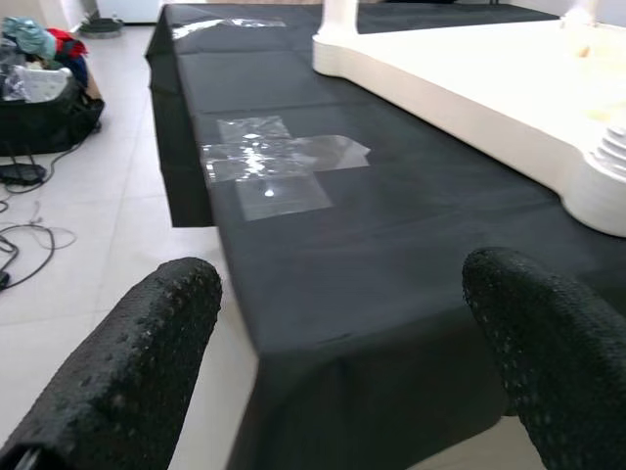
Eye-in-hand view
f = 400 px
Could you estimate how far the table at pixel (x=430, y=176) is from the camera? In metres, please. Round it. Tell me briefly. Close to 0.30 metres.
Depth to the spot at (x=541, y=160), please. In metres, please. Round it. Tell me briefly. Somewhere near 0.29 metres.
am i right that the spot at (x=97, y=409) is further from camera than the spot at (x=327, y=352)
Yes or no? no
Report the depth value at the spot at (x=408, y=132). In metres, please. Round it. Tell me briefly. Somewhere near 0.36 metres.
Is the spot at (x=233, y=267) further away from the camera than the spot at (x=445, y=122)? Yes or no? no
